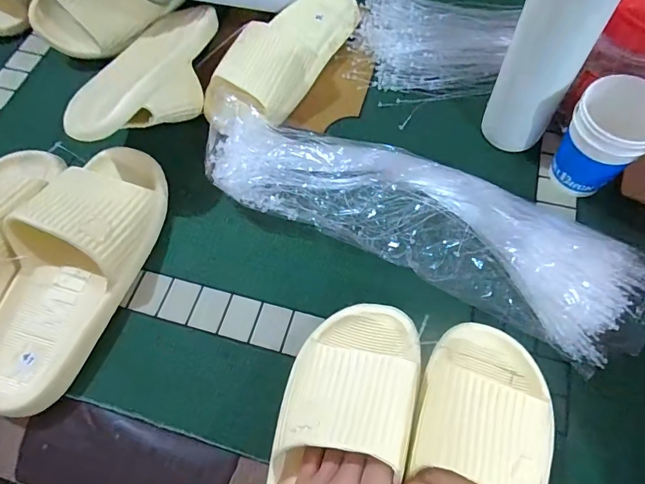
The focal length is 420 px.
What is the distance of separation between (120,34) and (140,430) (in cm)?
45.8

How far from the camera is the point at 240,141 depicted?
1.348ft

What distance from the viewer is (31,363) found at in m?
0.372

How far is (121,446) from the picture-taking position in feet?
1.179

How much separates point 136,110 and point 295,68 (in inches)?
6.90

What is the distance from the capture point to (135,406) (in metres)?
0.369

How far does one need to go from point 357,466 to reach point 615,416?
0.718 ft

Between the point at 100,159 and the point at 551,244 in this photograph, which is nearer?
the point at 551,244

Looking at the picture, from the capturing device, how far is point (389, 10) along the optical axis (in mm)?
520

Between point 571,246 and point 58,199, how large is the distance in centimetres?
47.1

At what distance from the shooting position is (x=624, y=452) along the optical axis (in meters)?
0.322

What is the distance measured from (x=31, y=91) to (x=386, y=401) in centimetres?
58.9

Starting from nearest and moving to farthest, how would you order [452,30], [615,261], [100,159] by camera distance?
[615,261] → [100,159] → [452,30]

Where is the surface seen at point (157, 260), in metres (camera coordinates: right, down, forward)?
(-0.163, 0.018, 0.427)

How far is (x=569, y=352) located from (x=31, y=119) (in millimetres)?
686

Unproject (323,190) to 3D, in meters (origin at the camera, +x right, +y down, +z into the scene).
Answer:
(0.002, -0.051, 0.418)

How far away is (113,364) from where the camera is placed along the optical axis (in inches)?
15.18

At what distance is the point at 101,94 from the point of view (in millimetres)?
448

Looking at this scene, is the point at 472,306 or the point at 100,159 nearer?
the point at 472,306

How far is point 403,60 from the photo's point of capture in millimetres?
490

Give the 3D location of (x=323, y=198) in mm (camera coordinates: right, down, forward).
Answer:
(2, -43, 416)

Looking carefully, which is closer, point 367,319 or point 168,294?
point 367,319

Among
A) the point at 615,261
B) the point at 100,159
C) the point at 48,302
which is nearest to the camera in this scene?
the point at 615,261
